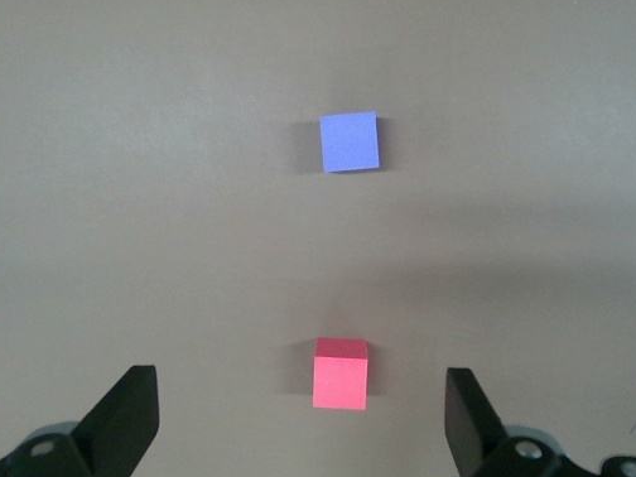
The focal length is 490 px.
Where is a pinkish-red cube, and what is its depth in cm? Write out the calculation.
Location: (341, 372)
Opposite edges: (341, 338), (341, 409)
Size in pixels = 409 - 338 = 71 px
Physical size: about 8.1 cm
Depth = focal length * physical size / size in pixels = 490 * 8.1 / 71 = 55.9 cm
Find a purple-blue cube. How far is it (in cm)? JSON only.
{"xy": [351, 143], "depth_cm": 53.0}
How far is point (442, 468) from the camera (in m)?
0.626
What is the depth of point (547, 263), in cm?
59.6
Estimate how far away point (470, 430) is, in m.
0.121
